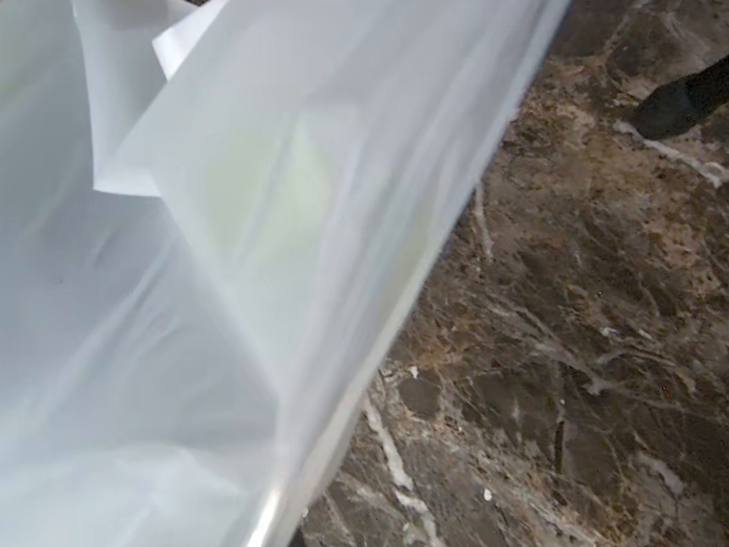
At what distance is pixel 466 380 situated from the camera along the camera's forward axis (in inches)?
9.09

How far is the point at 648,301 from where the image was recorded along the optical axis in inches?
9.29

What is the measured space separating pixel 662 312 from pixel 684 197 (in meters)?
0.043

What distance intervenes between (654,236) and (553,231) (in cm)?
3.5

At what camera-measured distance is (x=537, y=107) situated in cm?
25.4

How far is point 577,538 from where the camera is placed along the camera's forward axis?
0.718 ft

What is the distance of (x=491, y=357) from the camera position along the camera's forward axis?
232 millimetres

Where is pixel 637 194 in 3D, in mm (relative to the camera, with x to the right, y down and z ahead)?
(102, -30, 245)

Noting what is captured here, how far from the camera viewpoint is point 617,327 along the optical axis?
0.768ft

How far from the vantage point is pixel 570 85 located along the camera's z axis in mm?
257

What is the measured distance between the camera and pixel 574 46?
0.261 metres

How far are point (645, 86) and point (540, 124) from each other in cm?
4.3

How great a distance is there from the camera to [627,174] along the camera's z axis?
247 millimetres

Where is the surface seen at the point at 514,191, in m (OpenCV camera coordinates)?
(0.058, -0.032, 0.247)

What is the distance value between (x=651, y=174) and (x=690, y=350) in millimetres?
63

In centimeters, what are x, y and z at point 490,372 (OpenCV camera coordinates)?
(4.4, 3.4, 23.1)
